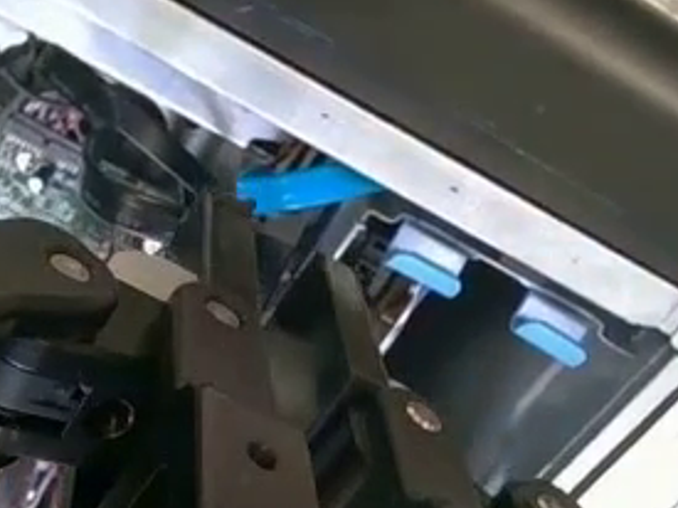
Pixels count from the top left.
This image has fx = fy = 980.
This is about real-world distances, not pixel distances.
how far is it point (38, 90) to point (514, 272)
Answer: approx 19 centimetres
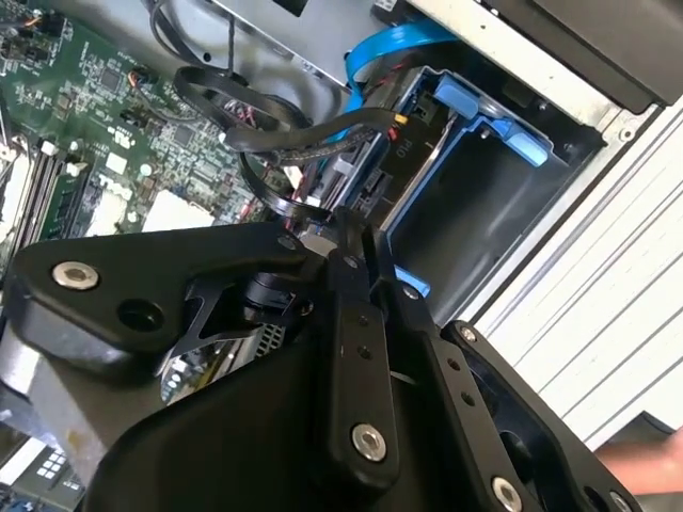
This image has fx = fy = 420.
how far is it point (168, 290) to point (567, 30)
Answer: approx 14 centimetres
